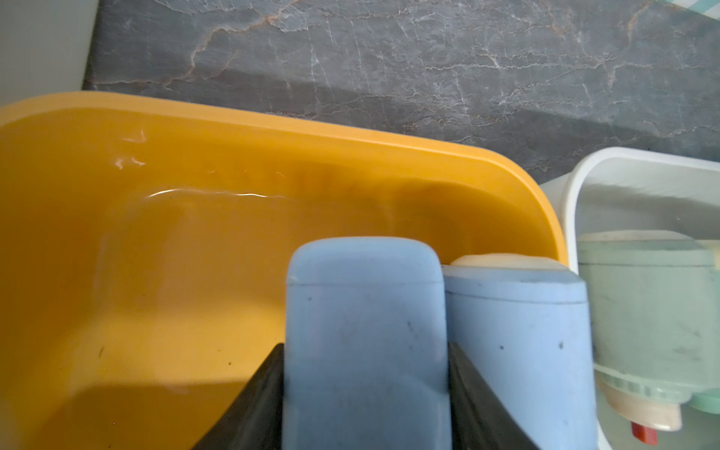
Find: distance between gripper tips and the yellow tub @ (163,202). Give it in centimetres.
Close to 13.3 cm.
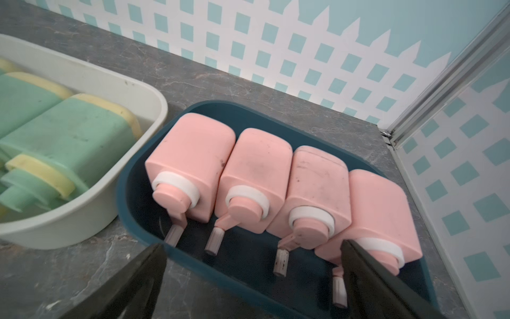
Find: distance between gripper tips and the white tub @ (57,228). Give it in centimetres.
Close to 13.1 cm.
